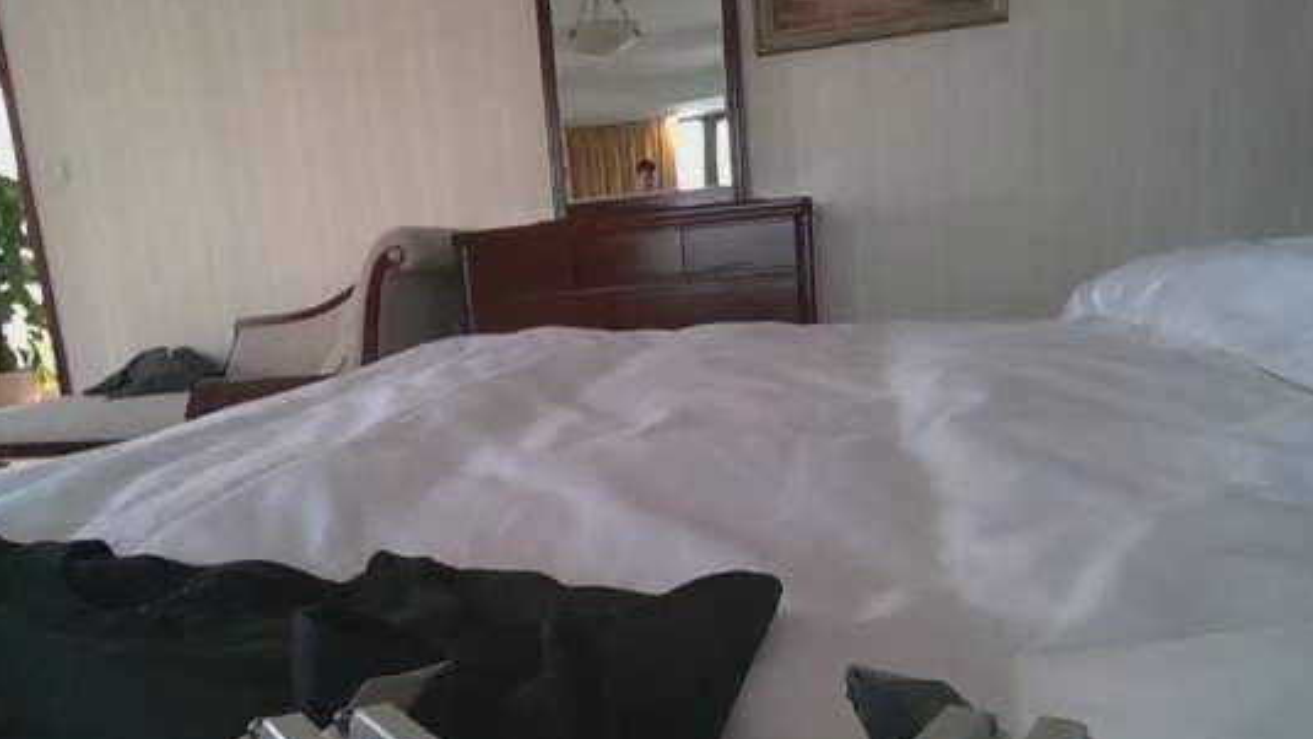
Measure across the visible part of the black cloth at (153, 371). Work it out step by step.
Real size ≈ 42.6 cm
Edge pixels: (109, 376), (217, 364)
Apparent size = sqrt((217 - 109)^2 + (376 - 364)^2) = 109 px
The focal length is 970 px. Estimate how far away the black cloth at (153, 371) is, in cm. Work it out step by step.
Distance from the camera = focal length * real size / apparent size = 970 * 42.6 / 109 = 379.1 cm
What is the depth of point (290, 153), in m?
3.793
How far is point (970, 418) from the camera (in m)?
0.605
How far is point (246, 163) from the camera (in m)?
3.846
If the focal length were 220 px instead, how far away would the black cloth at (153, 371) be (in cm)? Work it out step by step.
Distance from the camera = focal length * real size / apparent size = 220 * 42.6 / 109 = 86.0 cm
